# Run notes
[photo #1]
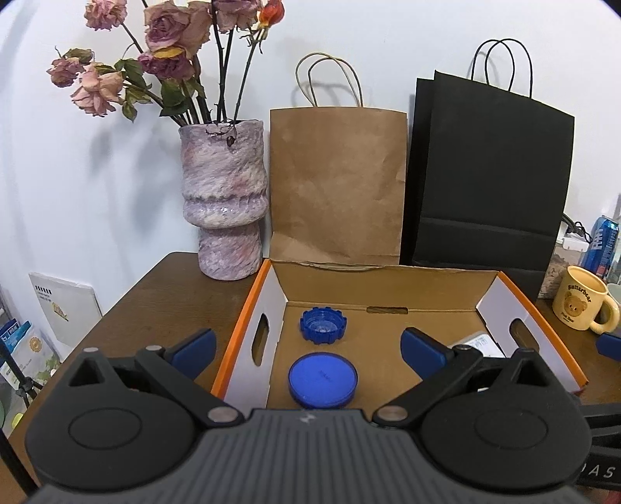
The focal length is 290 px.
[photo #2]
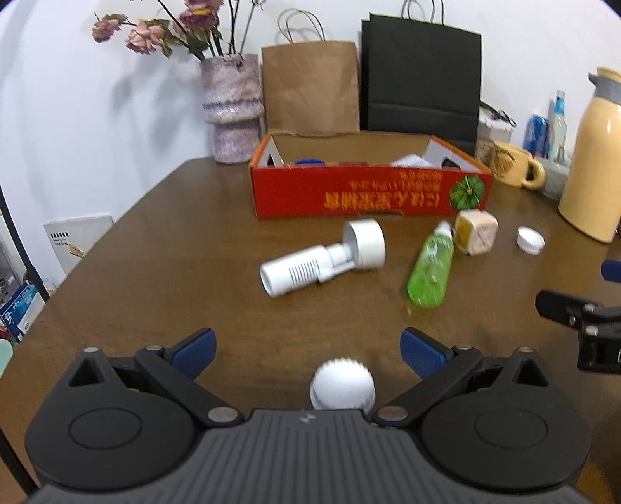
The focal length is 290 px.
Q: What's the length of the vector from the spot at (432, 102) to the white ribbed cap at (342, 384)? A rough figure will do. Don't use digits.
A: Five hundred eighty-one millimetres.
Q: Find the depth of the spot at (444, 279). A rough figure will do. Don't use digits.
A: Two hundred twenty-six millimetres.
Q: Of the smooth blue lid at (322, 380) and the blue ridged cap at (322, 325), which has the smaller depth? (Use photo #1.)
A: The smooth blue lid.
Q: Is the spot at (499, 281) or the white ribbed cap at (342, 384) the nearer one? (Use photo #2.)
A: The white ribbed cap at (342, 384).
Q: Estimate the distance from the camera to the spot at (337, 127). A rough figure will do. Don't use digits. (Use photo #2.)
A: Five hundred seventy-eight millimetres.
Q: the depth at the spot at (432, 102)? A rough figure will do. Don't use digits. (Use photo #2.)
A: Five hundred one millimetres.
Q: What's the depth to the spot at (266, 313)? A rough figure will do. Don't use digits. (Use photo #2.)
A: Two hundred thirty-seven millimetres.
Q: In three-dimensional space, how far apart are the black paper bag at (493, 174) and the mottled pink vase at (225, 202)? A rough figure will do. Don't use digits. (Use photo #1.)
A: Three hundred seventy-five millimetres.
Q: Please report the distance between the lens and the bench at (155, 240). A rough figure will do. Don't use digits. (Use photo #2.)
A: Three hundred forty-one millimetres.
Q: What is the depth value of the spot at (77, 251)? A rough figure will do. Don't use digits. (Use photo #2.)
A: Eight hundred sixty-eight millimetres.
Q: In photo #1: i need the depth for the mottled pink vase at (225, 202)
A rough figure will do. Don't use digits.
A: Three hundred eighty-two millimetres.
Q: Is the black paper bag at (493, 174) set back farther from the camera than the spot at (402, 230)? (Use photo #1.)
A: No.
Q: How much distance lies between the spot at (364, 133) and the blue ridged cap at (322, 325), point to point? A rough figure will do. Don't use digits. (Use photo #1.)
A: Two hundred sixty-six millimetres.
